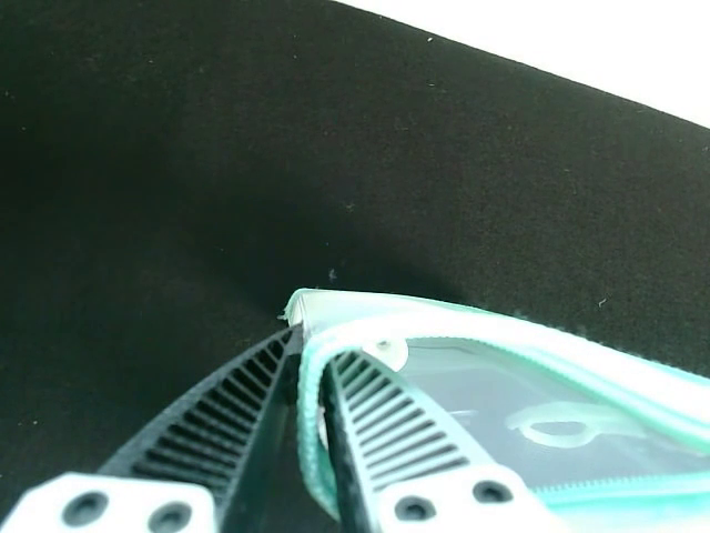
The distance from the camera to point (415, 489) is 7.5 cm.
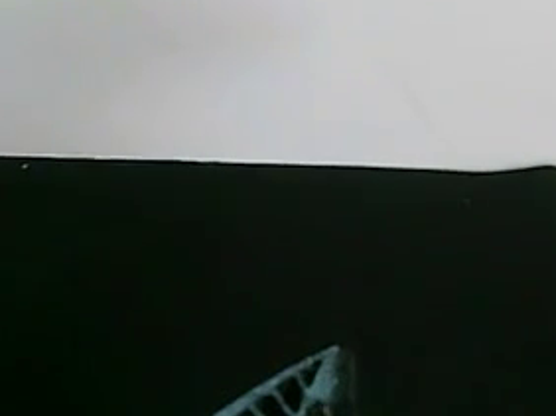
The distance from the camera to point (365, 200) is 47.1 cm.
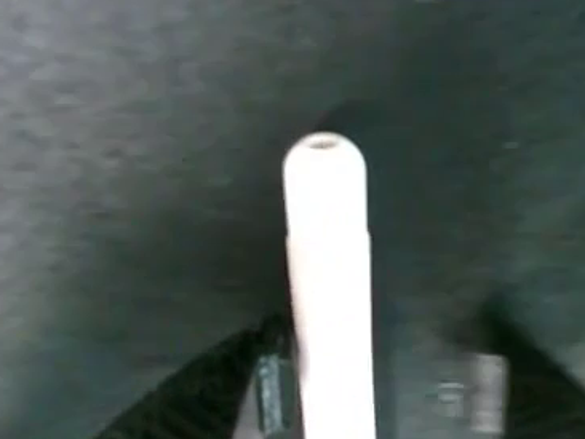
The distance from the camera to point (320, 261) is 12.2 cm.
